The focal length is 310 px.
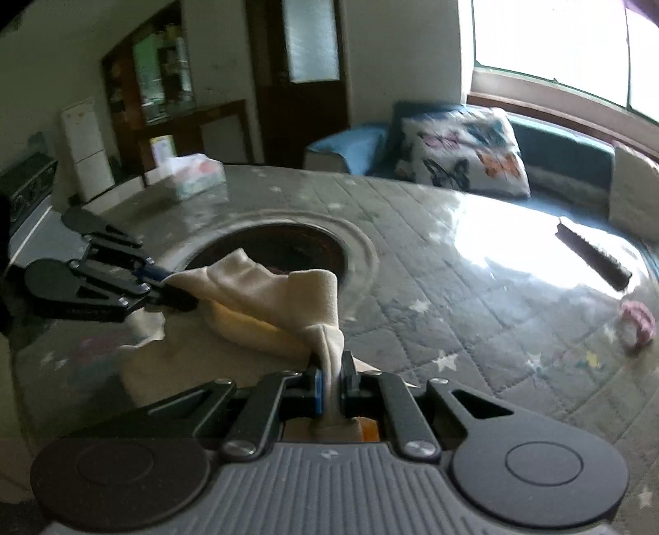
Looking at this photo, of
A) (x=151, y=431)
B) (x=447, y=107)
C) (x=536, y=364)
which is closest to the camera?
(x=151, y=431)

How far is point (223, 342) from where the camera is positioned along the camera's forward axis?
180mm

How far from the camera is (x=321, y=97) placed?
6.901 ft

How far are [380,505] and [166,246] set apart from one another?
0.501 meters

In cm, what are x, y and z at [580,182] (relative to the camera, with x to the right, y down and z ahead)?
(142.0, -58.6, 121.8)

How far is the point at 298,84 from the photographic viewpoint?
6.940 ft

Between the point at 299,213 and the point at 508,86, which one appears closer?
the point at 299,213

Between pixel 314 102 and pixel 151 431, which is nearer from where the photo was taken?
pixel 151 431

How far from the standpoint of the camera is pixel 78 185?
294.9cm

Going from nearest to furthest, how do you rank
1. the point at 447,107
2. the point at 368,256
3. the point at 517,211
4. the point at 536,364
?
the point at 536,364 < the point at 368,256 < the point at 517,211 < the point at 447,107

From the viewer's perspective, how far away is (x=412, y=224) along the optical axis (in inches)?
17.27

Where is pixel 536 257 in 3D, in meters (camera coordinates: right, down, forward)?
(0.288, -0.039, 0.356)

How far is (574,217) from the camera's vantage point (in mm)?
1125

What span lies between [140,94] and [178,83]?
4.386ft

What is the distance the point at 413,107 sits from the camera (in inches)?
62.07

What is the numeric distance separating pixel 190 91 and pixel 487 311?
3333 mm

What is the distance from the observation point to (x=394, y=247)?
1.283 feet

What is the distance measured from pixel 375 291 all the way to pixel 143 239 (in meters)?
0.428

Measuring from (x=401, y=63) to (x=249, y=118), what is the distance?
54.40 inches

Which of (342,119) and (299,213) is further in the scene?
(342,119)

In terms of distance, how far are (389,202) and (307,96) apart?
2178 mm

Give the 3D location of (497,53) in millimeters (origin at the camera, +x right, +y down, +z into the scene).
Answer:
(1330, -1843, 1614)

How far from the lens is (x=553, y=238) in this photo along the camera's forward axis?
39.1cm
